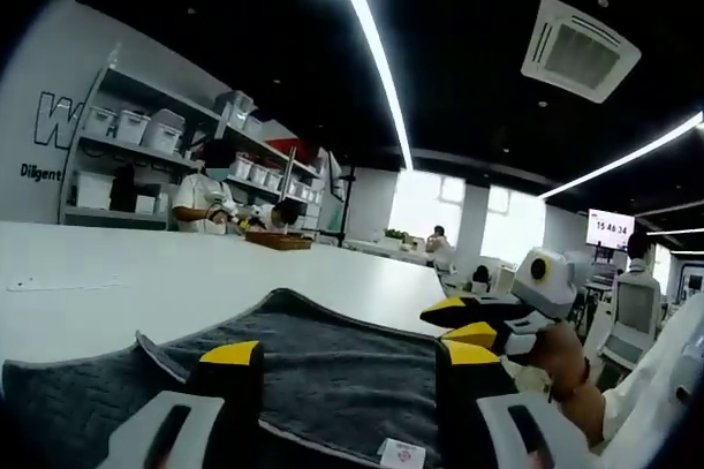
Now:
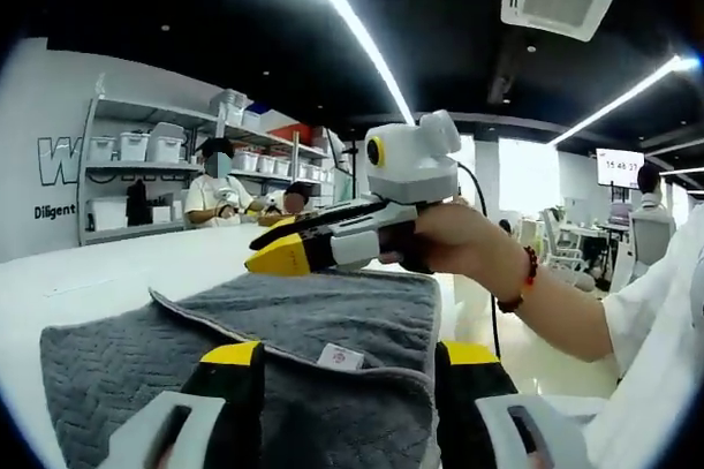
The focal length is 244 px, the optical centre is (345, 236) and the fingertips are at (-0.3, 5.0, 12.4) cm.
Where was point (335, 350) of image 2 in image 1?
[399, 447]
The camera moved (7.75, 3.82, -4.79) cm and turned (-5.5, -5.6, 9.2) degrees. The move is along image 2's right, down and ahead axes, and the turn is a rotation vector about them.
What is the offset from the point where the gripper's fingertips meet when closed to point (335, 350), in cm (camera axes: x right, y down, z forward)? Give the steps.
Match in image 1: (399, 447)
Lens distortion: too large to triangulate
Depth ≈ 17.4 cm
Right of the camera ≈ -0.8 cm
Down from the camera ≈ 8.8 cm
From the fingertips = (right, down, depth) − fingertips = (-0.8, 8.8, 17.4) − (-0.3, 5.0, 12.4) = (-0.5, 3.8, 5.0) cm
Would the fingertips close on that exact spot? no
